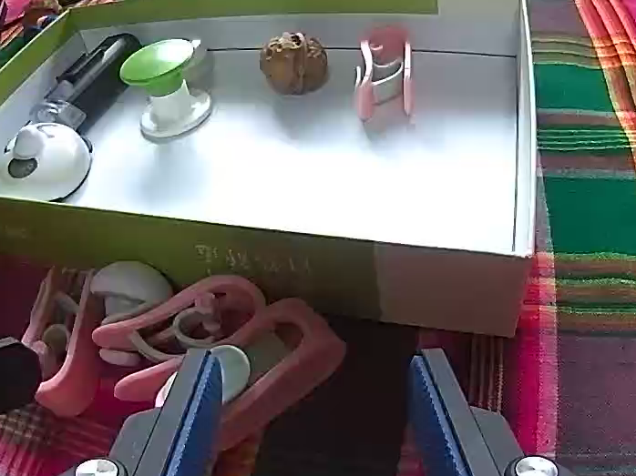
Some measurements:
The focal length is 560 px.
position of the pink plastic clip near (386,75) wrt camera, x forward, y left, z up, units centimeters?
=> (22.0, -3.1, 6.0)
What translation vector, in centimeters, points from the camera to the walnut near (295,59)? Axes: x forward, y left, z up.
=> (22.4, 0.5, 6.8)
